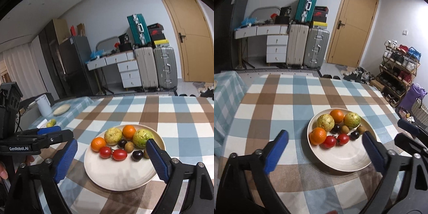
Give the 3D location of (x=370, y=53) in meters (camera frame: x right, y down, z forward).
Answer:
(1.444, -1.567, 2.419)

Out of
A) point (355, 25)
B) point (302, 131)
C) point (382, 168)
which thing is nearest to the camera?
point (382, 168)

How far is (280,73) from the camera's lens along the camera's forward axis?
1673 mm

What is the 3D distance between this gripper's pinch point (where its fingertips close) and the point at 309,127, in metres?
0.152

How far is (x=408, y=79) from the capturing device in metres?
1.190

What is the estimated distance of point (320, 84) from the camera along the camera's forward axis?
524 millimetres

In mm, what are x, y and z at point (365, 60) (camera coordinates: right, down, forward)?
(1369, -1451, 2687)

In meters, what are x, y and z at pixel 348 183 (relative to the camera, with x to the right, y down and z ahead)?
(0.067, 0.196, 0.197)

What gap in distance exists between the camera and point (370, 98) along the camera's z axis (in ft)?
1.757

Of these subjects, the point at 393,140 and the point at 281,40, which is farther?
the point at 281,40

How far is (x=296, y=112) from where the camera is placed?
13.67 inches

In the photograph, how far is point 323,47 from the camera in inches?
68.53

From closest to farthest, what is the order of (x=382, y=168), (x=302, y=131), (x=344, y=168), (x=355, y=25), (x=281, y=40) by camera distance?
(x=382, y=168) → (x=344, y=168) → (x=302, y=131) → (x=281, y=40) → (x=355, y=25)

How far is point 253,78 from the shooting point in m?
1.412

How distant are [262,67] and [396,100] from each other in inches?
107.31

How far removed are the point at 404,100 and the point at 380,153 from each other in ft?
5.927

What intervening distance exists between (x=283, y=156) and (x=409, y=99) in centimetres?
177.4

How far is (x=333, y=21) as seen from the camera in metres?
1.801

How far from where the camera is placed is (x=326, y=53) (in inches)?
97.19

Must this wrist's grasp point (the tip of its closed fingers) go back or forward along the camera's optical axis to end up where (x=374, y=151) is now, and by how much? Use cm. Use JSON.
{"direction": "back", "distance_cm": 5.2}

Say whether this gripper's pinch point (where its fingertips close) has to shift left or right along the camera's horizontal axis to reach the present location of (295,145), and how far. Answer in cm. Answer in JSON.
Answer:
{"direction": "left", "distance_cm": 7.5}

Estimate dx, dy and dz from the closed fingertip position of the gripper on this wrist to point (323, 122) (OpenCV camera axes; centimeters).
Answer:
(0.2, 1.3, 14.3)

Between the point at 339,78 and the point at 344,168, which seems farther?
the point at 339,78

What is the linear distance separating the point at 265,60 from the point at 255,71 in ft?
1.710

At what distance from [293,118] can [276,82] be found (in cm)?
25.0

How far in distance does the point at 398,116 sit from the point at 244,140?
71.1 cm
